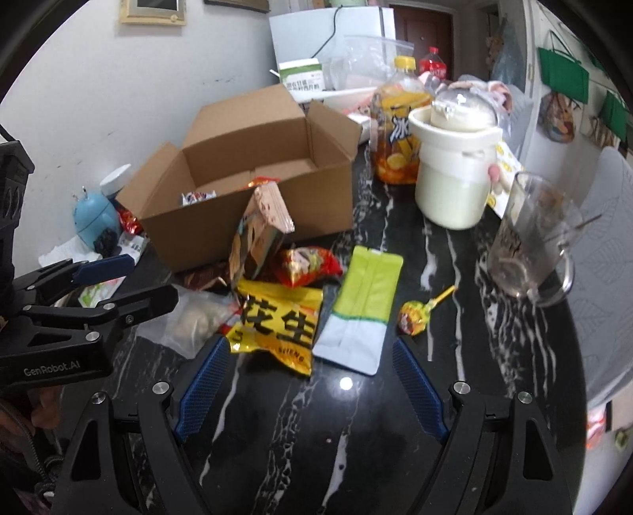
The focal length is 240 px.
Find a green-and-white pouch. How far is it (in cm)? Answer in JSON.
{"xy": [360, 309], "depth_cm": 20.3}
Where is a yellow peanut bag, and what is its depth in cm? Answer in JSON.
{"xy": [276, 324], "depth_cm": 17.8}
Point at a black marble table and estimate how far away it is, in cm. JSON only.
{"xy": [348, 435], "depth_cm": 14.4}
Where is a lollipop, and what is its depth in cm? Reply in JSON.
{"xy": [415, 317], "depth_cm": 17.6}
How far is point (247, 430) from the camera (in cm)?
15.2
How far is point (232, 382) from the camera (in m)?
0.180
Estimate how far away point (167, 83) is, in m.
0.410
